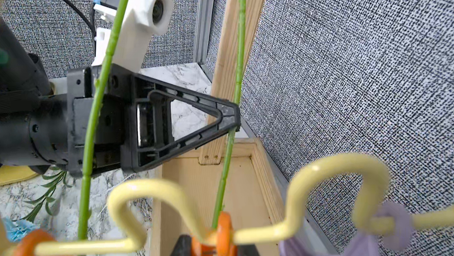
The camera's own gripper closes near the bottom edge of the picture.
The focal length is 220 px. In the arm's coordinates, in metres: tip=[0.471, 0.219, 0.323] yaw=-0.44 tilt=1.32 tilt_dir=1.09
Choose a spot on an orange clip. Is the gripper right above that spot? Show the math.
Orange clip: pixel (202, 253)
Going straight down, the gripper lands at: (215, 251)
Error right in the image ≈ -0.007 m
Error up in the image ≈ -0.004 m
Image right, in the arm's axes = (cos(yaw), sin(yaw)) = (cos(-0.44), sin(-0.44)) = (0.905, -0.426)
Image up, in the arm's axes = (-sin(yaw), cos(yaw)) = (0.426, 0.905)
Move = error right × image right + error up × image up = -0.007 × (0.905, -0.426) + (-0.004) × (0.426, 0.905) = (-0.008, -0.001) m
New position = tip + move = (0.471, 0.219) + (-0.008, -0.001) = (0.463, 0.218) m
Length of the move = √((-0.008)² + (-0.001)²) = 0.008 m
Lined up (within 0.02 m)? 0.008 < 0.02, so yes
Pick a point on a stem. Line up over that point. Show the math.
Stem: pixel (101, 82)
Going straight down, the gripper lands at: (215, 251)
Error right in the image ≈ -0.071 m
Error up in the image ≈ 0.071 m
Image right, in the arm's axes = (cos(yaw), sin(yaw)) = (cos(-0.44), sin(-0.44)) = (0.905, -0.426)
Image up, in the arm's axes = (-sin(yaw), cos(yaw)) = (0.426, 0.905)
Move = error right × image right + error up × image up = -0.071 × (0.905, -0.426) + 0.071 × (0.426, 0.905) = (-0.034, 0.095) m
New position = tip + move = (0.471, 0.219) + (-0.034, 0.095) = (0.437, 0.314) m
Length of the move = √((-0.034)² + 0.095²) = 0.101 m
Lined up to begin with (within 0.02 m)? 0.101 ≥ 0.02, so no
